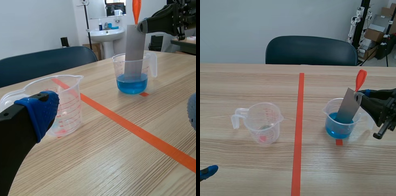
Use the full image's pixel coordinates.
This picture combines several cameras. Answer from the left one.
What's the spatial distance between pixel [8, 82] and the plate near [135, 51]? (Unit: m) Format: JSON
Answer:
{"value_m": 0.501}
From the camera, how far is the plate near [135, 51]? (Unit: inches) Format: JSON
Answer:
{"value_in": 14.7}
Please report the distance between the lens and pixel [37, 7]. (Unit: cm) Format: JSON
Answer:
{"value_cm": 204.2}
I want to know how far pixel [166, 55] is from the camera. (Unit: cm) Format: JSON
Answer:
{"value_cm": 71.7}
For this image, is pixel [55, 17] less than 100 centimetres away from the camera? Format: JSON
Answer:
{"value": false}
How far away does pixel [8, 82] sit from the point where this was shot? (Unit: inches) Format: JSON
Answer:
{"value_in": 24.8}
